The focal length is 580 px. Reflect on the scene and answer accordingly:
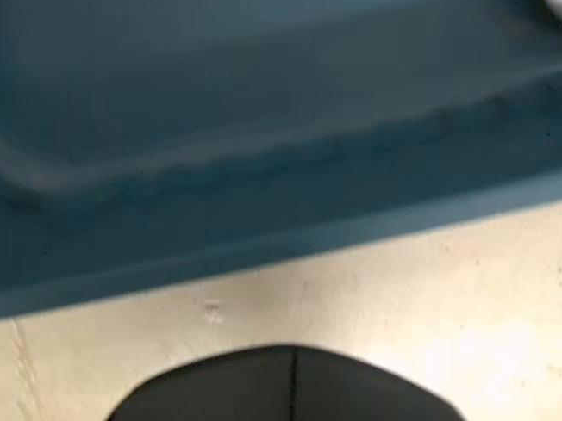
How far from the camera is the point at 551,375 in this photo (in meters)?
0.181

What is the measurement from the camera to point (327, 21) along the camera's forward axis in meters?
0.158

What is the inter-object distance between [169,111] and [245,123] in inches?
0.83

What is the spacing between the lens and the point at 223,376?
0.081 m

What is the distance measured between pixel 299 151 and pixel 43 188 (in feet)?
0.237

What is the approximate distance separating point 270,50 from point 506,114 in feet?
0.220

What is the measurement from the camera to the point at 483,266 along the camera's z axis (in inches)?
6.87

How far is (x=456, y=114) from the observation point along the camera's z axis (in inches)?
6.39

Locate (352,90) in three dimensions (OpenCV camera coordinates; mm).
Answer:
(20, -31, 161)

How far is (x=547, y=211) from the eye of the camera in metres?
0.172

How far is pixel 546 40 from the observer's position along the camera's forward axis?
0.525ft

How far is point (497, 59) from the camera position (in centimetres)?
16.1

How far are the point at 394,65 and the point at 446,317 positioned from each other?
0.073m

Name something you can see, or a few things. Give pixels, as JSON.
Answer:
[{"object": "storage box", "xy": [115, 269]}]

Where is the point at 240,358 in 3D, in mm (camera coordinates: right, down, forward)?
(-6, 20, 82)

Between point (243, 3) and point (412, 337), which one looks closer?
point (243, 3)
